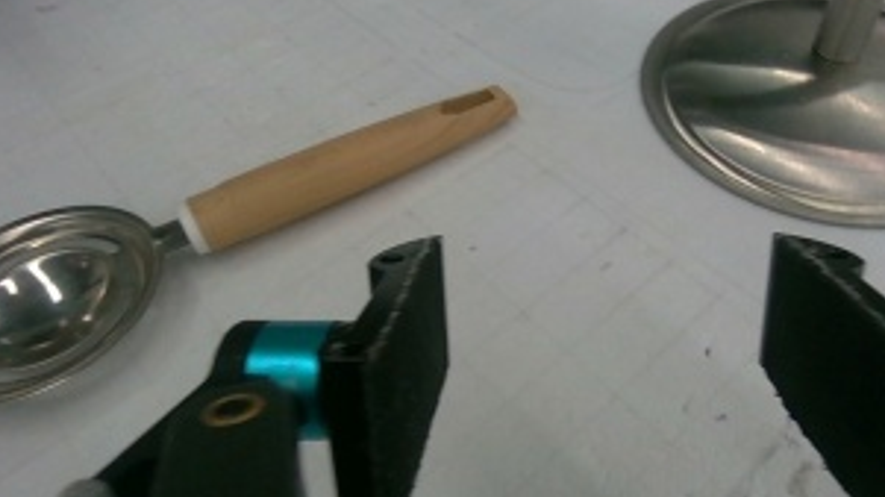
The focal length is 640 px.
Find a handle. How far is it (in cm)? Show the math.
Location: (266, 198)
Opposite edges: (187, 230), (512, 100)
Size in the image = √((512 - 187)² + (230 - 100)²) = 350 px
Real size ≈ 12.0 cm
Distance from the camera = focal length × real size / size in the image = 640 × 12.0 / 350 = 21.9 cm
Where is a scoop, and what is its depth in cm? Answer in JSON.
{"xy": [33, 301], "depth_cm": 18.7}
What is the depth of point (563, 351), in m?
0.187
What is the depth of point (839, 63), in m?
0.250
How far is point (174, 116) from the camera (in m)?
0.259
